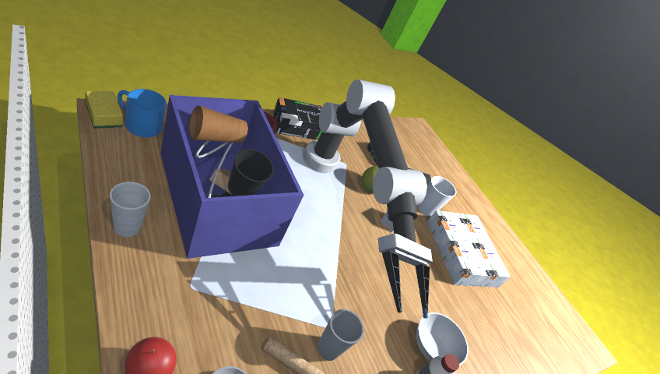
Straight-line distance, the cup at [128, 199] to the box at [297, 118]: 538 millimetres.
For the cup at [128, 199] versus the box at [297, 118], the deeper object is the box.
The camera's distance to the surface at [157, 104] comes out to 1053 millimetres.
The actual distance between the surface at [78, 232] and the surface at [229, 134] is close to 900 millimetres.
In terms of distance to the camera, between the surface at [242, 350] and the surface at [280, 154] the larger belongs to the surface at [280, 154].
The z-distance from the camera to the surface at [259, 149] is 995 millimetres.
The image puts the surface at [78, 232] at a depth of 1479 millimetres.
